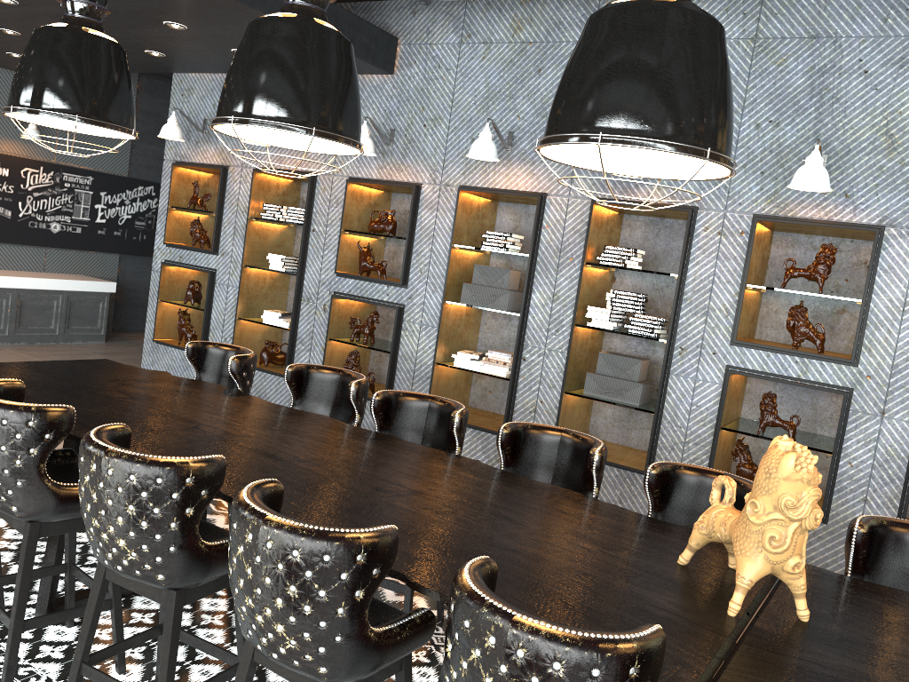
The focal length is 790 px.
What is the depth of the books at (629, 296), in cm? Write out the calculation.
Edge pixels: (605, 294), (647, 298)
Real size ≈ 29.8 cm
Size in the image = √((647 - 605)² + (298 - 294)²) = 42 px
Depth = focal length · real size / size in the image = 790 · 29.8 / 42 = 560.5 cm
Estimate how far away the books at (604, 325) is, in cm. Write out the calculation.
Edge pixels: (586, 322), (619, 326)
Real size ≈ 23.4 cm
Size in the image = √((619 - 586)² + (326 - 322)²) = 33 px
Depth = focal length · real size / size in the image = 790 · 23.4 / 33 = 560.2 cm
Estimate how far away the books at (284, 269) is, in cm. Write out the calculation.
Edge pixels: (269, 269), (297, 270)
Real size ≈ 25.8 cm
Size in the image = √((297 - 269)² + (270 - 269)²) = 28 px
Depth = focal length · real size / size in the image = 790 · 25.8 / 28 = 727.9 cm
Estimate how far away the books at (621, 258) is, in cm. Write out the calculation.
Edge pixels: (597, 260), (642, 257)
Real size ≈ 32.3 cm
Size in the image = √((642 - 597)² + (260 - 257)²) = 45 px
Depth = focal length · real size / size in the image = 790 · 32.3 / 45 = 567.0 cm
